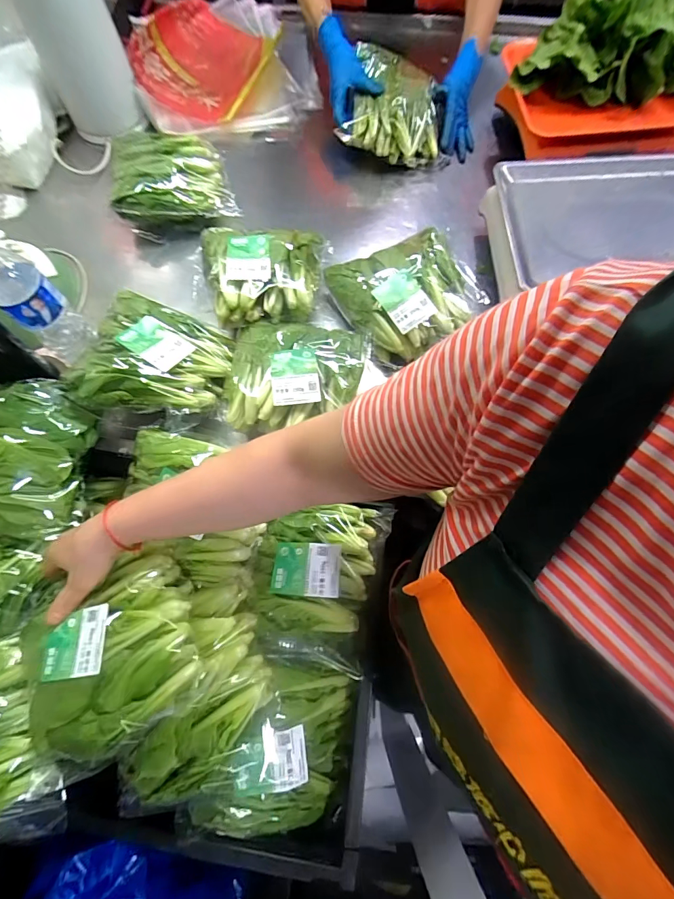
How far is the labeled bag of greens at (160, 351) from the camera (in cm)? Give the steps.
Opposite edges: (70, 367), (231, 366)
Actual size ≈ 22.0 cm
Size in pixels = √((231 − 70)² + (367 − 366)²) = 161 px
Focal length ≈ 400 px
Depth = focal length × actual size ÷ size in pixels = 400 × 22.0 ÷ 161 = 54.7 cm
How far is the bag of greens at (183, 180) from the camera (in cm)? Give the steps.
Opposite edges: (111, 205), (237, 205)
Actual size ≈ 21.5 cm
Size in pixels = 237 − 111 = 126 px
Depth = focal length × actual size ÷ size in pixels = 400 × 21.5 ÷ 126 = 68.3 cm
